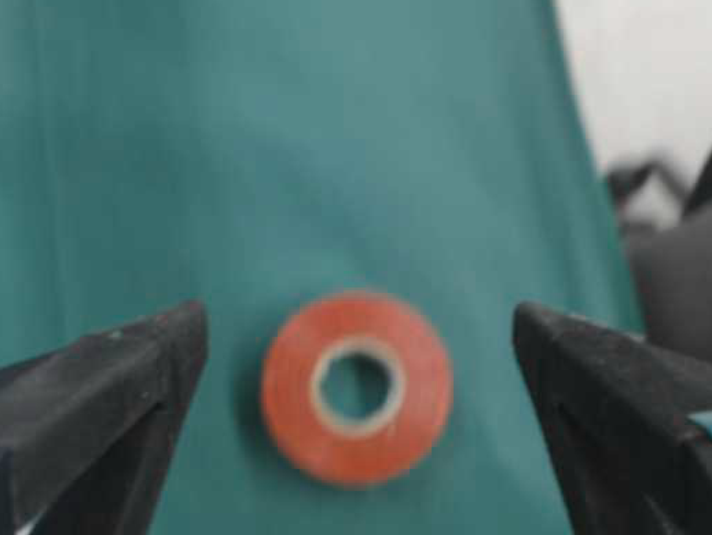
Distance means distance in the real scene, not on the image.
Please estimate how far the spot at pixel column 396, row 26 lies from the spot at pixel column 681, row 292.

34.3 cm.

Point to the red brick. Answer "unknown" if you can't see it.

unknown

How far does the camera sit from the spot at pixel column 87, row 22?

37.3 cm.

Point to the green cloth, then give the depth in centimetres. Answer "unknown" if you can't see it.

column 271, row 128, 37.6 cm

